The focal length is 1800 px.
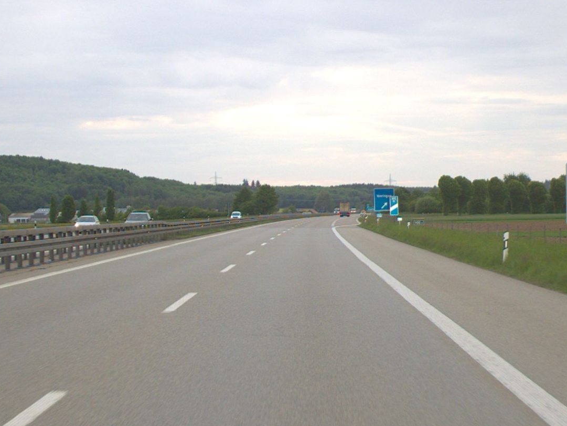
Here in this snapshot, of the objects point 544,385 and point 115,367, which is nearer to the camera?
point 544,385

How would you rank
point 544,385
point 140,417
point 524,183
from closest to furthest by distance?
point 140,417, point 544,385, point 524,183

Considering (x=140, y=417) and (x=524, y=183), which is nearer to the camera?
(x=140, y=417)

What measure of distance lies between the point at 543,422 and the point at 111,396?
3764 millimetres

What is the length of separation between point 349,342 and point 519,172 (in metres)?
23.6

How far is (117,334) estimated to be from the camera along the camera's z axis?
861 inches

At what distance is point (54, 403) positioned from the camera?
14242mm

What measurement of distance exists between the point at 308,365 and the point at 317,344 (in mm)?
2551

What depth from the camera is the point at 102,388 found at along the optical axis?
15.5m

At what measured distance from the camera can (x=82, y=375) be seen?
54.8 feet

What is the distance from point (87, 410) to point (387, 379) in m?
3.63

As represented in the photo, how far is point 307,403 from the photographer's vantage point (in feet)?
47.5

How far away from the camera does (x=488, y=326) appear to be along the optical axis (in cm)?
2358

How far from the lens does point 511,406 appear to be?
557 inches

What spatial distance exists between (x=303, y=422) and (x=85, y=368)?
484 cm

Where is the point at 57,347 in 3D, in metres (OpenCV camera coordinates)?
(-2.48, 1.47, 19.77)

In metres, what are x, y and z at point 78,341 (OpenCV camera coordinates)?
(-2.35, 1.46, 20.70)

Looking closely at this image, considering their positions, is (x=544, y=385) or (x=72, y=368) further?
(x=72, y=368)

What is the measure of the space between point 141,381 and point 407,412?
3.22 metres

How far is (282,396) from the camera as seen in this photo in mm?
14918

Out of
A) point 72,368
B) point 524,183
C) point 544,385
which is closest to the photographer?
point 544,385

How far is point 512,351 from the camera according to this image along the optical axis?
19683 mm

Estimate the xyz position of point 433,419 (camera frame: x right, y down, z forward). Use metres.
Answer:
(1.13, 1.54, 13.45)
